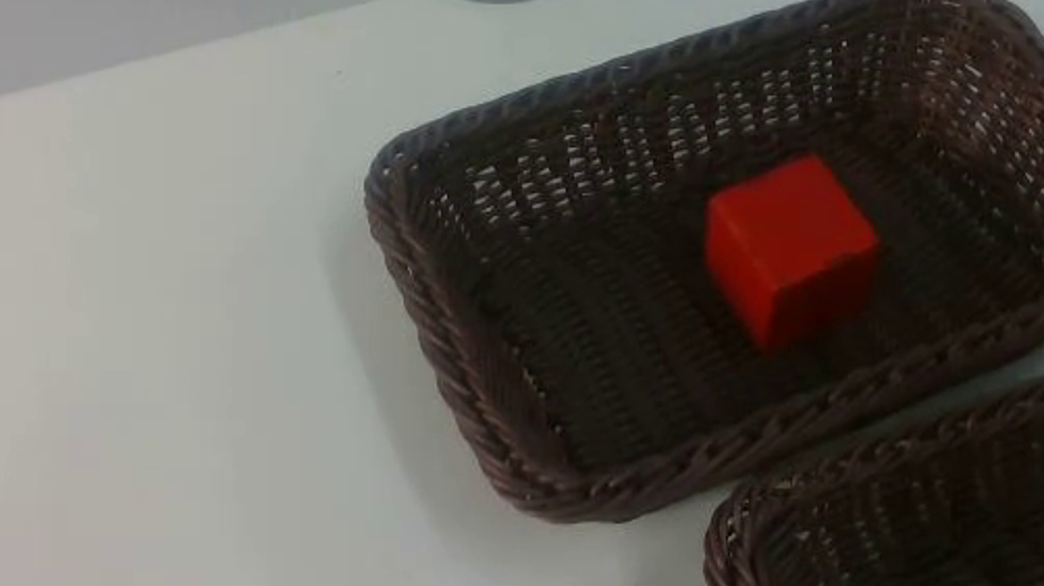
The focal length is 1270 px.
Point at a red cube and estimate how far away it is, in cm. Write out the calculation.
Position in the image: (791, 246)
Edges: (756, 178), (830, 325)
Apparent size = √((830 - 756)² + (325 - 178)²) = 165 px
Real size ≈ 6.6 cm
Distance = focal length × real size / apparent size = 1270 × 6.6 / 165 = 50.8 cm
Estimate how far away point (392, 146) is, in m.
0.51
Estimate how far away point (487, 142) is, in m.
0.52
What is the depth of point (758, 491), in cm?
42.9
